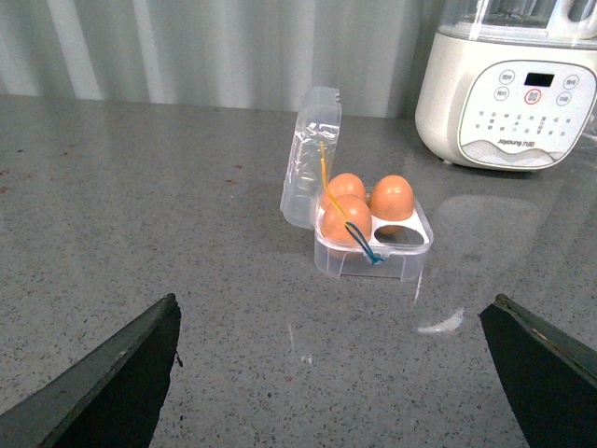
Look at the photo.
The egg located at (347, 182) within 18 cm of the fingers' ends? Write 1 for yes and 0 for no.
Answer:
0
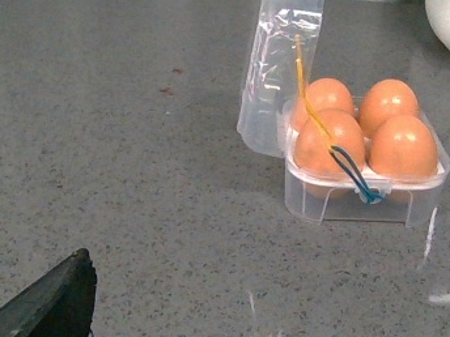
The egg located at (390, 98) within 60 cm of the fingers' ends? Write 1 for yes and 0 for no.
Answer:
1
